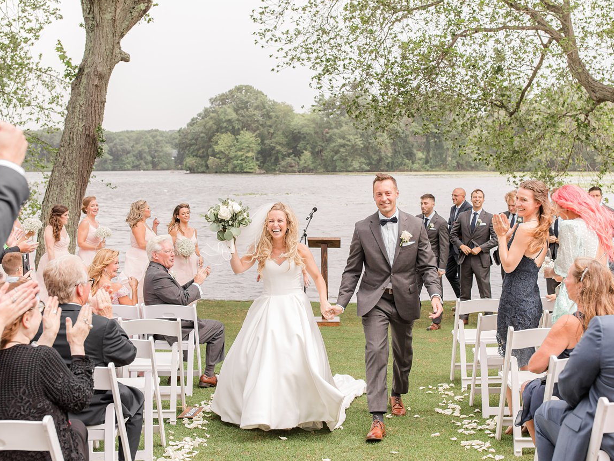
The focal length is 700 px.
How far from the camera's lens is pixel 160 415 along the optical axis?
518 cm

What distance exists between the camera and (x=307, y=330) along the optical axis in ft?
18.2

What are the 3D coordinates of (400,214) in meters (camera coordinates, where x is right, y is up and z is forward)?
(0.75, 0.12, 5.63)

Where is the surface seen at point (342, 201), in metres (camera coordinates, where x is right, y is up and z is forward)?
(2.06, 1.66, 40.15)

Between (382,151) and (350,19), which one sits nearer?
(350,19)

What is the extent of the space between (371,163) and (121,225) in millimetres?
16011

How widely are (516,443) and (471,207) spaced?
627cm

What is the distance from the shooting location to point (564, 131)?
44.3ft

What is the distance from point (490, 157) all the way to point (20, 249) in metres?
9.82

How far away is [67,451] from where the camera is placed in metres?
3.25

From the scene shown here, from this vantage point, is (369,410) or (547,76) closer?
(369,410)

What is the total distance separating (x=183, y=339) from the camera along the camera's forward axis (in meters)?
7.03

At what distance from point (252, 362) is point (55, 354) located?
8.04 feet

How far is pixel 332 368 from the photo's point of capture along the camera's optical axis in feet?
25.3

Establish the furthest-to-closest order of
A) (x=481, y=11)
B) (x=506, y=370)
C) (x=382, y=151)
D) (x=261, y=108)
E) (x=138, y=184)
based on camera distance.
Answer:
(x=138, y=184) → (x=261, y=108) → (x=382, y=151) → (x=481, y=11) → (x=506, y=370)

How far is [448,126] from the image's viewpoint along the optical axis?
13244 millimetres

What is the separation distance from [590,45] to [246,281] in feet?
43.3

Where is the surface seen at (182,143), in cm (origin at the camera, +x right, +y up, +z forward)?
(-531, 370, 3009)

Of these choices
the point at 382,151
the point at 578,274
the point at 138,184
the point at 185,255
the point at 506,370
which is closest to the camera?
the point at 578,274

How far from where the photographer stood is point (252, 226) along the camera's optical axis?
596 cm

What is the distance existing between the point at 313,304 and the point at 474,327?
3706 mm

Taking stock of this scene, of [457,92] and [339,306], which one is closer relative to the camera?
[339,306]

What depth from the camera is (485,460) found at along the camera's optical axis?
190 inches
